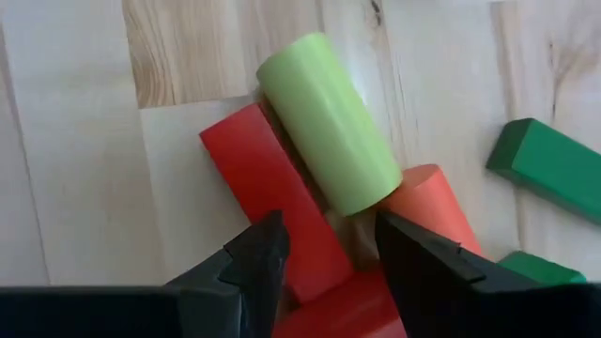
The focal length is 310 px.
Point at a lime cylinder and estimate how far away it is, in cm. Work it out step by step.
Position in the image: (312, 94)
Edge pixels: (285, 48), (375, 202)
Size in pixels = sqrt((375 - 285)^2 + (202 - 48)^2) = 178 px
Real size ≈ 5.9 cm
Depth = focal length * real size / size in pixels = 310 * 5.9 / 178 = 10.3 cm
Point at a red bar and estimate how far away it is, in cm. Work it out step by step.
Position in the image: (255, 167)
Edge pixels: (227, 118), (329, 289)
Size in pixels = sqrt((329 - 227)^2 + (289 - 118)^2) = 199 px
Real size ≈ 7.3 cm
Depth = focal length * real size / size in pixels = 310 * 7.3 / 199 = 11.4 cm
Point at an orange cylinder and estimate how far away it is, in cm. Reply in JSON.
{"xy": [423, 201], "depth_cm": 10.4}
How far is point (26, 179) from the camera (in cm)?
11.6
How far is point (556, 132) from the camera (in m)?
0.124
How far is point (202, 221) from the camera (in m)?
0.124
